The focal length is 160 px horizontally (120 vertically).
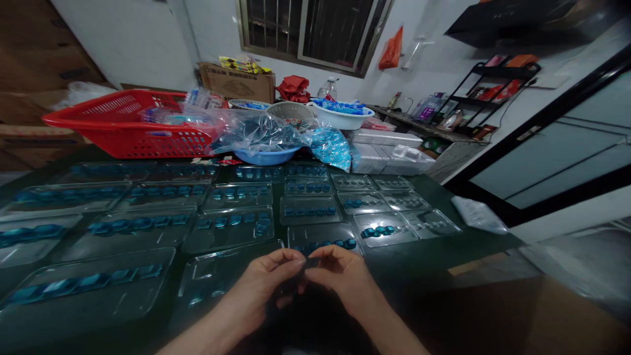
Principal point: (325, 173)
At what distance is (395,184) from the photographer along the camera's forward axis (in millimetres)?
605

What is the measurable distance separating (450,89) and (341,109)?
1523 mm

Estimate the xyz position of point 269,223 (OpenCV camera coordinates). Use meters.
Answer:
(-0.127, 0.148, 0.351)

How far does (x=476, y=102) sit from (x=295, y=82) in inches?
59.90

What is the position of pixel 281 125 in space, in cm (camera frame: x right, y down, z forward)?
(-14.5, -21.1, 50.8)

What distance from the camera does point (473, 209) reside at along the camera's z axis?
1.699 ft

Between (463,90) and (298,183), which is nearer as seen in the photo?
(298,183)

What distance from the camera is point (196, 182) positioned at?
0.423 metres

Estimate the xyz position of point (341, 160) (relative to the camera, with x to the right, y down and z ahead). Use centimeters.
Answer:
(6.3, -6.9, 61.7)

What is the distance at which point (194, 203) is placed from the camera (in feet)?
1.207

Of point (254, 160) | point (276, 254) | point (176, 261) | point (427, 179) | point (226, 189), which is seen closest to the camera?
point (276, 254)

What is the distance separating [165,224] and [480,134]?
2047 millimetres

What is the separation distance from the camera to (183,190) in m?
0.393

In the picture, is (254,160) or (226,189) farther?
(254,160)

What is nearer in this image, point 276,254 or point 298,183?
point 276,254

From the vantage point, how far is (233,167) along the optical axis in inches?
20.37

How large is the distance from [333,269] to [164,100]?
1032 mm

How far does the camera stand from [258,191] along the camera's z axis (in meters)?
0.435

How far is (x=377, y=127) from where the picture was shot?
817 millimetres

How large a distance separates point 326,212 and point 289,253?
19.2 centimetres

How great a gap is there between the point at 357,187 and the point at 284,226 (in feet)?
0.950

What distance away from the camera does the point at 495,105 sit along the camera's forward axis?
4.257 feet

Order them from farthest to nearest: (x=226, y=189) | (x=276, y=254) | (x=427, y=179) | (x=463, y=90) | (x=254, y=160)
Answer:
(x=463, y=90) > (x=427, y=179) > (x=254, y=160) > (x=226, y=189) > (x=276, y=254)
